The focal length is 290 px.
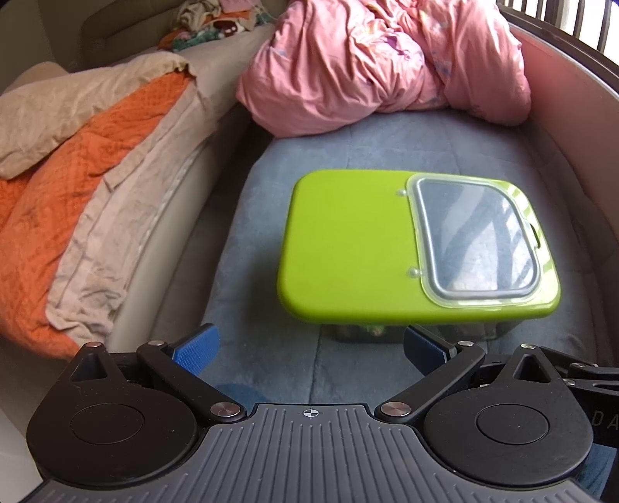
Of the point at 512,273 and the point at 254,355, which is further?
the point at 254,355

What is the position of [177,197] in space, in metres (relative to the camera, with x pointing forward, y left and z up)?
(0.836, 0.425, 0.196)

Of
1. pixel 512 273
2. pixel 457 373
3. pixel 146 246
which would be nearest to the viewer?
pixel 457 373

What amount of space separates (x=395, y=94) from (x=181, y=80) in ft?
2.131

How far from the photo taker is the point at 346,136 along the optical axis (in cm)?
72.2

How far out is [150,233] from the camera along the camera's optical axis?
2.352ft

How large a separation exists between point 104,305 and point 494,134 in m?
1.149

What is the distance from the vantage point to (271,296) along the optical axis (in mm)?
475

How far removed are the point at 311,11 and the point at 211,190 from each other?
773mm

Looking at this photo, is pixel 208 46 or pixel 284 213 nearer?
pixel 284 213

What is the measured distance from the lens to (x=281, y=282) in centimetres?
32.7

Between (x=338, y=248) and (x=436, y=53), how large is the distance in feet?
2.268

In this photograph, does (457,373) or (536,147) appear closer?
(457,373)

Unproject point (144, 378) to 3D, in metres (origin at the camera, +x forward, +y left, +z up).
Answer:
(0.084, 0.059, -0.042)

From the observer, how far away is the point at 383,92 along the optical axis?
0.610 meters

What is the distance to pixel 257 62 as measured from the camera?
62.8cm

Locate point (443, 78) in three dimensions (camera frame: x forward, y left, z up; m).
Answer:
(0.651, -0.379, 0.519)

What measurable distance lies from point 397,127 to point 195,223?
2.423 feet

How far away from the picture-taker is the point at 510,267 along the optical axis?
1.007 feet

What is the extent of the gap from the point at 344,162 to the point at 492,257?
0.436 meters

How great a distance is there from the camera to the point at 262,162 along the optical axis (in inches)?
26.88

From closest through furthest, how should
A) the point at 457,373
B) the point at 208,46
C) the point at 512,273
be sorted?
1. the point at 457,373
2. the point at 512,273
3. the point at 208,46

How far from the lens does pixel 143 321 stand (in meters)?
0.705
